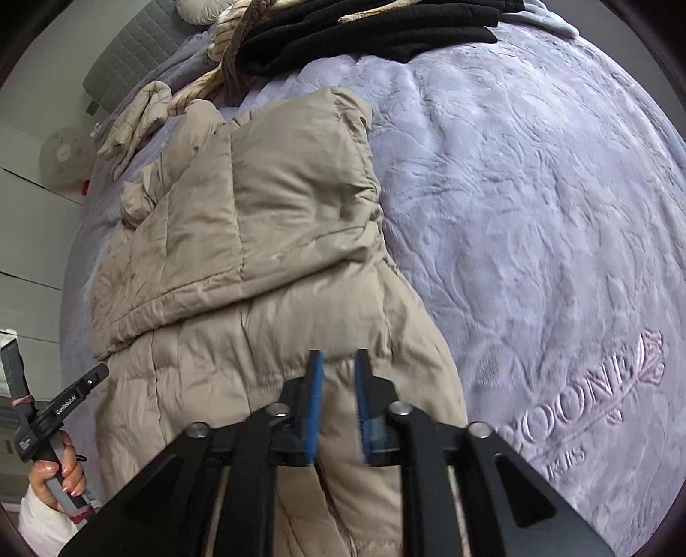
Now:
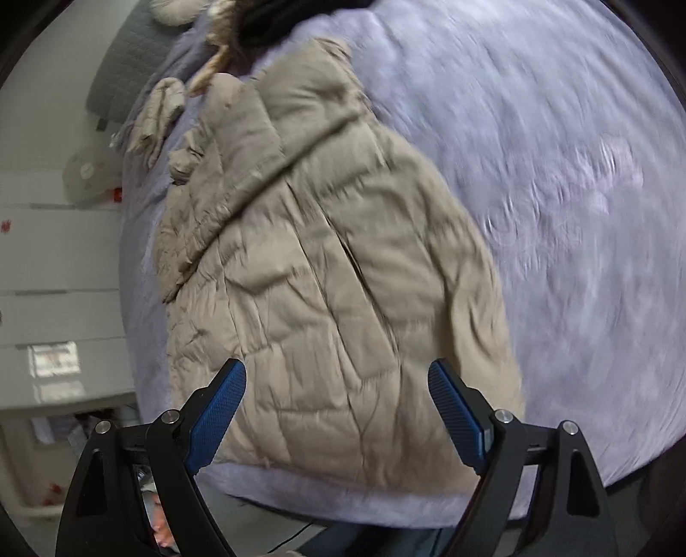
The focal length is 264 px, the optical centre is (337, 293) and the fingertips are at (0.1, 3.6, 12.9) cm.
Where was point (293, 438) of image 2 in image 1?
out of view
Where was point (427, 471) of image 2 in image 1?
out of view
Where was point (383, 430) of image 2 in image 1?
out of view
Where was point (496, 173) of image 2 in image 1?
[524, 383]
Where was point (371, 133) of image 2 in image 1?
[378, 290]
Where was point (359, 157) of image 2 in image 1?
[354, 332]
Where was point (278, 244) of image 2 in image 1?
[221, 395]
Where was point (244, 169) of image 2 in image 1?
[188, 273]
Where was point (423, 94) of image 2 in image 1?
[463, 228]
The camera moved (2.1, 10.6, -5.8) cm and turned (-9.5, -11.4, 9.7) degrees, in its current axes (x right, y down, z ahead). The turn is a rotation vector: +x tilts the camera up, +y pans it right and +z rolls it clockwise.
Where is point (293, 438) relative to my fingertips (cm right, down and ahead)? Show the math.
In image 1: out of view, so can't triangulate
Depth by eye ~ 23.1 cm
Right of the camera ~ -4.4 cm
Down from the camera ~ 14.3 cm
Offset = (right, down, depth) - fingertips = (-4.4, 14.3, 23.1) - (0.1, 3.6, 12.9) = (-4.5, 10.7, 10.2) cm
Between the fingers? no
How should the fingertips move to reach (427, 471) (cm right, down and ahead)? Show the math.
In image 1: out of view, so can't triangulate
Depth by eye ~ 13.9 cm
Right of the camera ~ 6.0 cm
Down from the camera ~ 11.8 cm
Offset = (right, down, depth) - fingertips = (6.0, 11.8, 13.9) - (0.1, 3.6, 12.9) = (5.9, 8.2, 1.0) cm
Between the fingers? no
